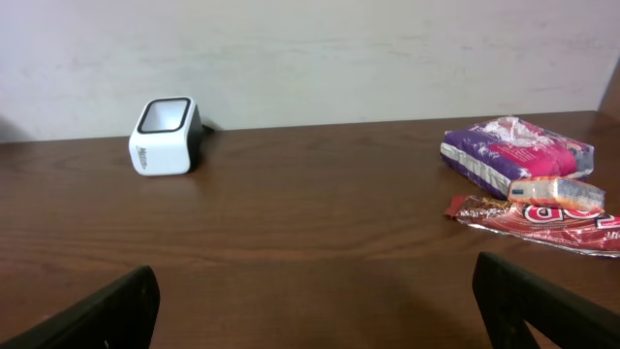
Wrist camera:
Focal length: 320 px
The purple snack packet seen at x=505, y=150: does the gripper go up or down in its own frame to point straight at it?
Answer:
down
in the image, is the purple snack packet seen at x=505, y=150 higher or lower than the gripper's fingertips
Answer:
higher
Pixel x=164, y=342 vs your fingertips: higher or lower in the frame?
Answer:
lower
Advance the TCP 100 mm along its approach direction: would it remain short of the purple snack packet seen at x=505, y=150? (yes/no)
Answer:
yes
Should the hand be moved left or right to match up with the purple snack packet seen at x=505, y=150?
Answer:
right
